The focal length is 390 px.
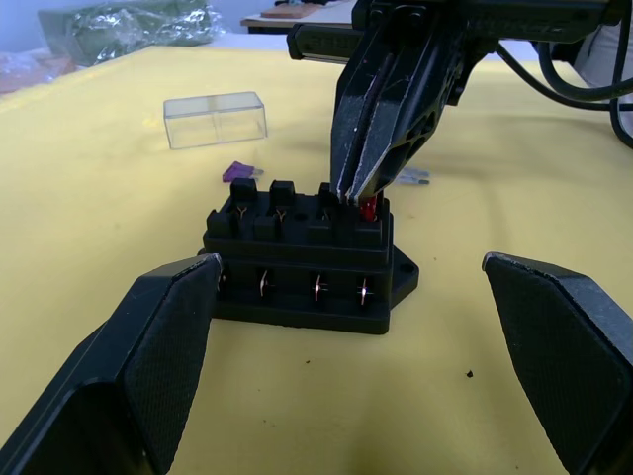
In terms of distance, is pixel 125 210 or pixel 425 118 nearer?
pixel 425 118

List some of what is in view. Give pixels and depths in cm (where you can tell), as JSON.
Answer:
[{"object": "purple fuse", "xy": [240, 172]}, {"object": "clear cover", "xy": [217, 119]}, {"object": "greyish fuse", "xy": [415, 178], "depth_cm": 20.8}, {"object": "red fuse", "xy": [368, 208], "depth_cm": 12.3}]

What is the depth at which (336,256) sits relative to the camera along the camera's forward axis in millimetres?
122

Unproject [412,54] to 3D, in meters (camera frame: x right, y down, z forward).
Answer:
(0.029, -0.055, 0.119)

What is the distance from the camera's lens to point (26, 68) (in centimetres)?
49.7

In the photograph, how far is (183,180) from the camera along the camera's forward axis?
0.23 meters

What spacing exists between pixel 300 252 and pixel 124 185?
14.8 centimetres

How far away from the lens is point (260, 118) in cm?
26.0

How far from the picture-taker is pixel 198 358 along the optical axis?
8.5 centimetres

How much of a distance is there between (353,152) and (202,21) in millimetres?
651

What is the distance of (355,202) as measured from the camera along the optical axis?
0.384 feet

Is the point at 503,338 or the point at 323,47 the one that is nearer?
the point at 503,338

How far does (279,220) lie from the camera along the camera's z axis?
129 millimetres

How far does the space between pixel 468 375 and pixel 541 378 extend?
3.7cm

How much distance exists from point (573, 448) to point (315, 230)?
81 millimetres

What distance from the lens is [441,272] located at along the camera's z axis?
0.15 m

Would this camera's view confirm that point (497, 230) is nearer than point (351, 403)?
No

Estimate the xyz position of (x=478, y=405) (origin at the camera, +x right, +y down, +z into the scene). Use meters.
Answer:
(0.043, 0.045, 0.104)
